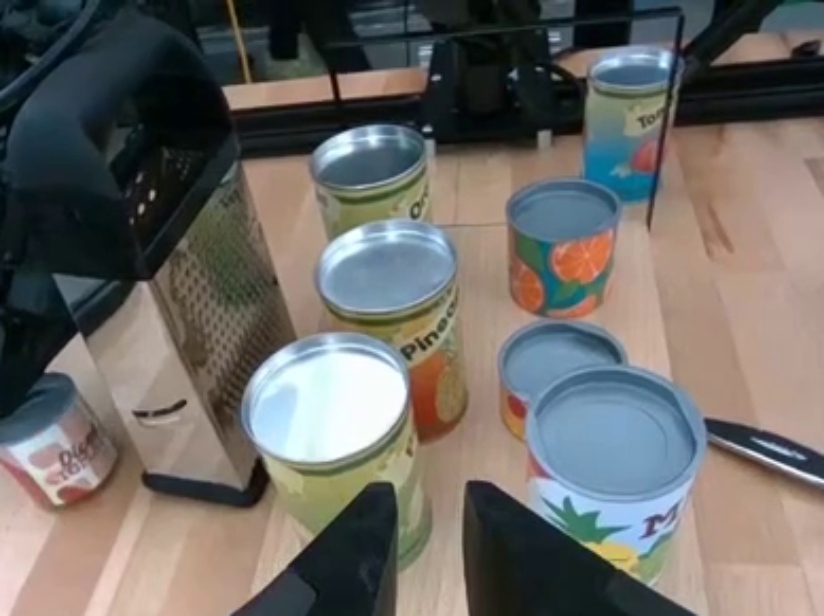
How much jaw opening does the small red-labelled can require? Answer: Just about 5.6 cm.
